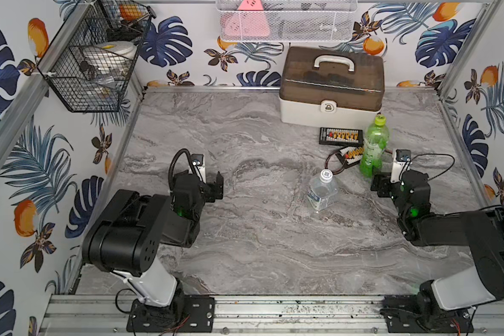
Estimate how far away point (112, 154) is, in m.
1.090
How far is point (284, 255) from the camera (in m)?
0.854
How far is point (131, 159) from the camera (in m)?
1.045
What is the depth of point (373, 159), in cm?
94.1
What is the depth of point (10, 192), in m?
0.665
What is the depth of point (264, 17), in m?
0.939
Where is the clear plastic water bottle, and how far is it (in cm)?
(320, 194), 82.0 cm
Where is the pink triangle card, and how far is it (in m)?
(249, 21), 0.891 m
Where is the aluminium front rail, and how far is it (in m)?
(259, 316), 0.771 m
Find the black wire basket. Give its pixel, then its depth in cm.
(89, 68), 83.7 cm
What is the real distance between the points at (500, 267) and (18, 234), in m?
0.903
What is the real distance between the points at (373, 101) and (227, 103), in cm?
52.9
